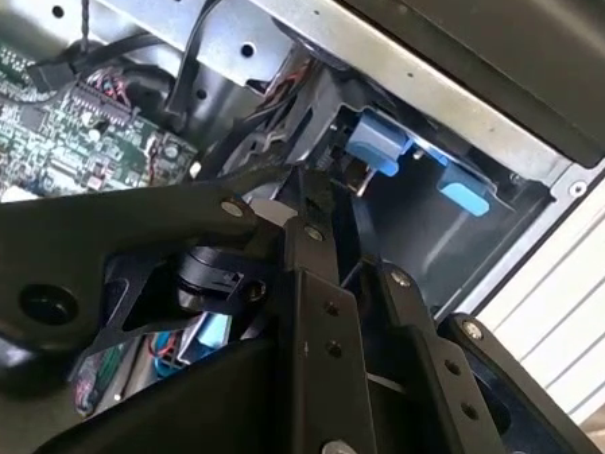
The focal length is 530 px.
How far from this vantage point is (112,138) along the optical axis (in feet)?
0.960

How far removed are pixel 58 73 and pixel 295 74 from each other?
123 mm

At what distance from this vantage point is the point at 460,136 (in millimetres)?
144

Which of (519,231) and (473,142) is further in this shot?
(519,231)

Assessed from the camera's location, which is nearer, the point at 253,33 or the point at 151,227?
the point at 151,227

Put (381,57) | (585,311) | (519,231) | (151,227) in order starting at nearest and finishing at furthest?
(151,227), (381,57), (519,231), (585,311)

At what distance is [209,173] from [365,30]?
0.110m

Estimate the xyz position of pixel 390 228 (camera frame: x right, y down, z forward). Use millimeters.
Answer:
(40, 1, 246)

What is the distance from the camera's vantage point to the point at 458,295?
179mm

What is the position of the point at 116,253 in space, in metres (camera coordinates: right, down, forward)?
(-0.029, 0.004, 0.083)

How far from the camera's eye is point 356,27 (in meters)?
0.129

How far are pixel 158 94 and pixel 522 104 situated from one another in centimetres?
20.6

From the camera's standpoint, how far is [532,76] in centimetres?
13.5

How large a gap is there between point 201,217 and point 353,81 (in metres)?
0.082

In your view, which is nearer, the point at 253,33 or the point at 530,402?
the point at 530,402

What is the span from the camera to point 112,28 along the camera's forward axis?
277mm

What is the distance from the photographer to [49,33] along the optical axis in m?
0.278

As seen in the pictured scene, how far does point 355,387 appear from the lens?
77 millimetres

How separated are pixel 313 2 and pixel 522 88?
0.058 meters

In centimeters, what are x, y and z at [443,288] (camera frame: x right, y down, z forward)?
(5.1, 2.2, 19.2)

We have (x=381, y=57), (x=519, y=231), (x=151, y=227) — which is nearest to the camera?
(x=151, y=227)

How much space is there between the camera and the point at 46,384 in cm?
6.6

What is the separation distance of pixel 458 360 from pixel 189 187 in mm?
61
